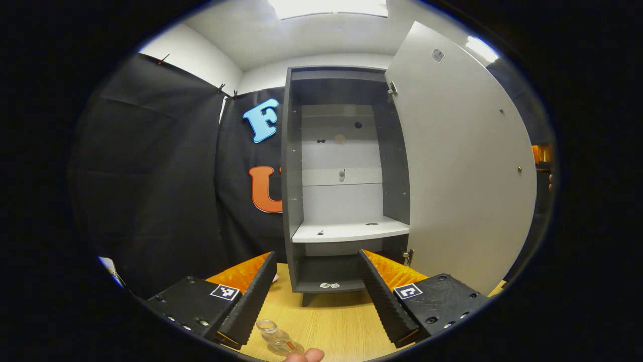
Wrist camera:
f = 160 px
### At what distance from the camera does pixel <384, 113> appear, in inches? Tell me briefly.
In this image, the depth of pixel <384, 113> is roughly 20.8 in.

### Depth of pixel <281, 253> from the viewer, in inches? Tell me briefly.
Pixel <281, 253> has a depth from the camera of 31.2 in.

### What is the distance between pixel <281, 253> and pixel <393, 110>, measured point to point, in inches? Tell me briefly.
The straight-line distance between pixel <281, 253> and pixel <393, 110> is 36.2 in.

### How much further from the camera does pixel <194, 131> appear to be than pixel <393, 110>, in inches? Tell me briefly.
The additional distance from the camera to pixel <194, 131>, beyond pixel <393, 110>, is 8.9 in.

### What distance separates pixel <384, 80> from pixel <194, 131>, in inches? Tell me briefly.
As the crow flies, pixel <384, 80> to pixel <194, 131> is 38.4 in.

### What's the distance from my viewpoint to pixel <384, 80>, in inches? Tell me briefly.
From the lens, pixel <384, 80> is about 16.7 in away.

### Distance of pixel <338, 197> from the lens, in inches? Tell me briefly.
The camera sees pixel <338, 197> at a depth of 25.3 in.

